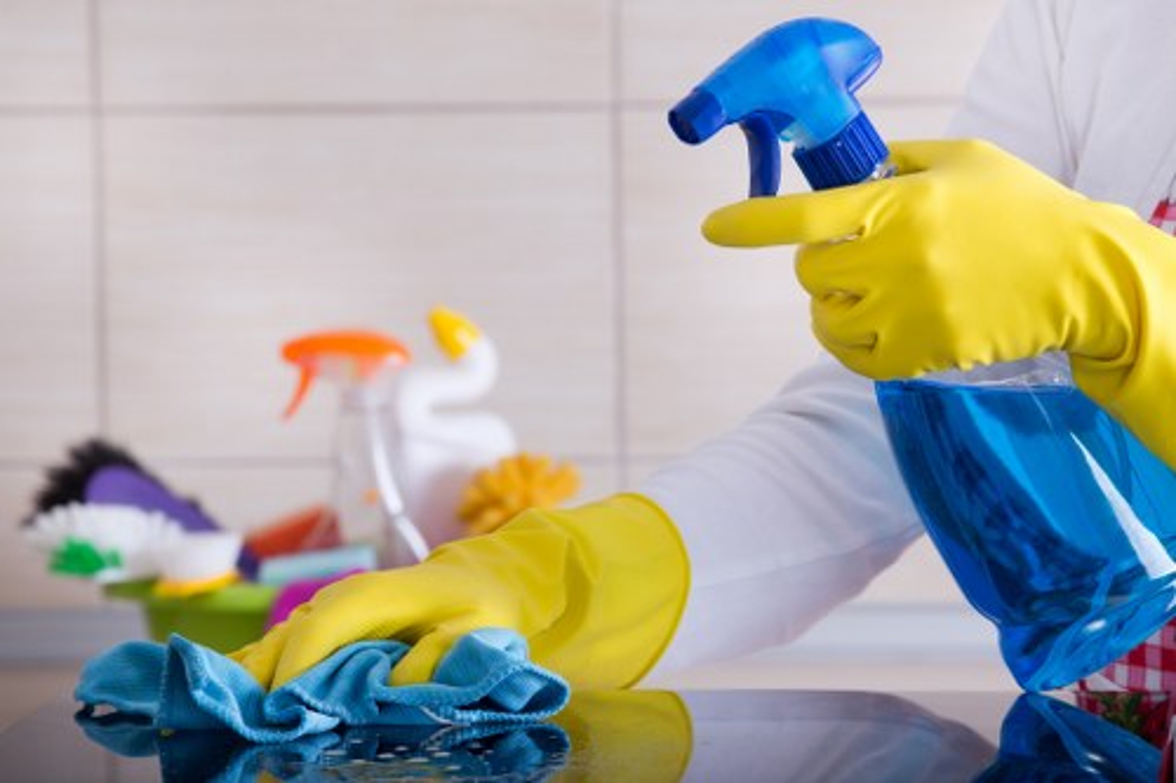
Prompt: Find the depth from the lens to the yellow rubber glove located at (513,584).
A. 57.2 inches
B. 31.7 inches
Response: A.

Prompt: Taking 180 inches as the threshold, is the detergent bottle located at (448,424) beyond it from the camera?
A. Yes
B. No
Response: B.

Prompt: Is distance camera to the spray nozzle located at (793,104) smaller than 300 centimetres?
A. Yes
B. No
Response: A.

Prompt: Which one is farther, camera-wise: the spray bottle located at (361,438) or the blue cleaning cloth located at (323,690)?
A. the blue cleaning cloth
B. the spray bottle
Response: B.

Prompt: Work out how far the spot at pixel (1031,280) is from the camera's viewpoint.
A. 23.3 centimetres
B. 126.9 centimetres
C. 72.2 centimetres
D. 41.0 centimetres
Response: B.

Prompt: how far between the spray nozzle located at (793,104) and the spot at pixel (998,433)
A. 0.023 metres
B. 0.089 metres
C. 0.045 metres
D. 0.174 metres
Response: D.

